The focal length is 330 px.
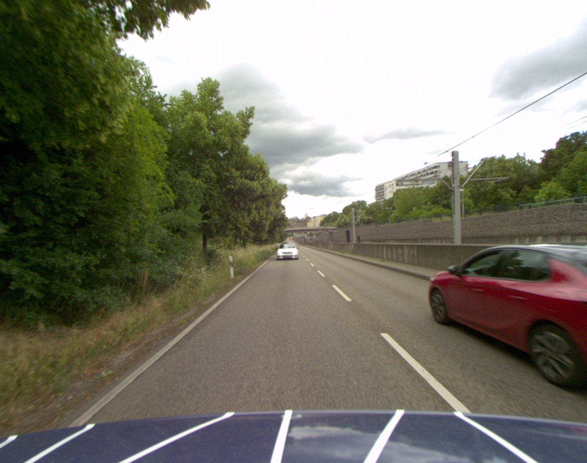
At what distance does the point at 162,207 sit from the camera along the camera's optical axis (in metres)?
9.24

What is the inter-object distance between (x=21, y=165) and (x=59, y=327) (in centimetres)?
316

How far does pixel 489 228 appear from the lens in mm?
25593

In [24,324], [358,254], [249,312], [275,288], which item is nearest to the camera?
[24,324]

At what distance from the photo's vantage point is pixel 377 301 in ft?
28.3

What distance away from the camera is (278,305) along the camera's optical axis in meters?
8.59

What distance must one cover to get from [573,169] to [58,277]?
2338 inches

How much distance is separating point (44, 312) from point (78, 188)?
2.29 meters

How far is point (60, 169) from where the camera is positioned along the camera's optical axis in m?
6.08

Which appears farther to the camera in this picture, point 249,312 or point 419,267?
point 419,267

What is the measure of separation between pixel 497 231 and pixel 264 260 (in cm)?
1825

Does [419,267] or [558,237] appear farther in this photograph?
[558,237]

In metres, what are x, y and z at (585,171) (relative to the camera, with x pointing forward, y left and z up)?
(43.51, -37.55, 7.60)

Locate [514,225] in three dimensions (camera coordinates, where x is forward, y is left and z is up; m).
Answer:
(22.74, -15.00, 0.37)

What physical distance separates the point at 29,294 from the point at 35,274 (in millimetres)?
430

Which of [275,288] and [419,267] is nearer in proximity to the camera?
[275,288]

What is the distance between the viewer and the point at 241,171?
681 inches

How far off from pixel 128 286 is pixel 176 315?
131 cm

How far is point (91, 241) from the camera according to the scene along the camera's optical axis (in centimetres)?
579

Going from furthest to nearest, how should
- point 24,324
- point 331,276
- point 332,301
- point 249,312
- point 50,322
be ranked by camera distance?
point 331,276 > point 332,301 > point 249,312 > point 50,322 > point 24,324

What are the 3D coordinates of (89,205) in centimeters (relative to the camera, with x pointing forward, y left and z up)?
(529, 330, 41)

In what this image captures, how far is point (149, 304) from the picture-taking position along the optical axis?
7225 mm

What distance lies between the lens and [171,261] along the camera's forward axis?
9561mm
